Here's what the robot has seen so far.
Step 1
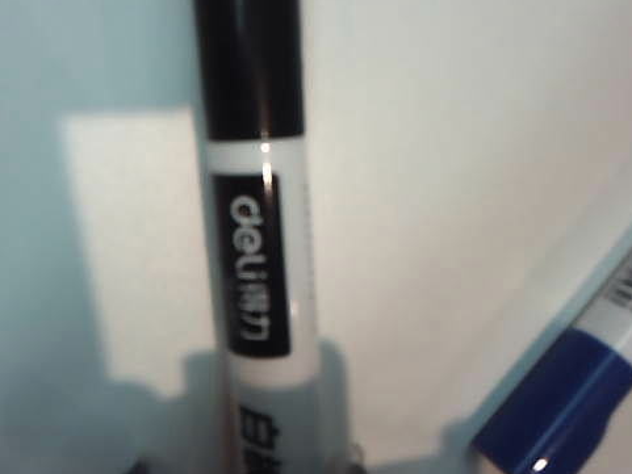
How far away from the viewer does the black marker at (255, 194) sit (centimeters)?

About 8.5 cm

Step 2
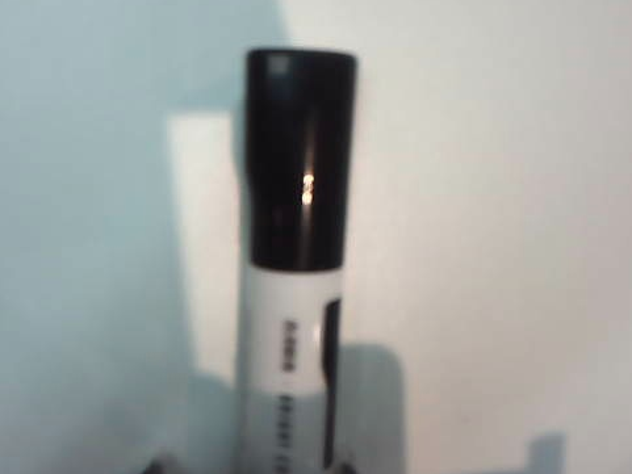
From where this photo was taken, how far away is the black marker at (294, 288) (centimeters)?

About 7.4 cm

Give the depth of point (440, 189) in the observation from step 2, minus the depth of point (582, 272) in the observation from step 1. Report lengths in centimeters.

-3.1 cm

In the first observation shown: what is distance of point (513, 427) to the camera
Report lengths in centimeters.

About 11.5 cm

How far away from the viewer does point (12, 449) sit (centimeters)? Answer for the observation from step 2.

About 9.1 cm

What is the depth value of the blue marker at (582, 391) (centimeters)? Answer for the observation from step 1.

About 11.3 cm

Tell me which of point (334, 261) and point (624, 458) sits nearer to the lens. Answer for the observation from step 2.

Point (334, 261)

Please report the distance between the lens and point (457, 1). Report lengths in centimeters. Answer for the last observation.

About 8.5 cm

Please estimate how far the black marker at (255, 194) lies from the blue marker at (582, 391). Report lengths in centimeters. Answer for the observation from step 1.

About 7.4 cm

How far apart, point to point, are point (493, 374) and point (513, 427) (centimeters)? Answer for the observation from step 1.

About 1.1 cm

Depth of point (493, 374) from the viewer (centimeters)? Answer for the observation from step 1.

About 12.2 cm

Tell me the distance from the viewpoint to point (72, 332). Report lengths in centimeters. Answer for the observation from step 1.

About 9.6 cm

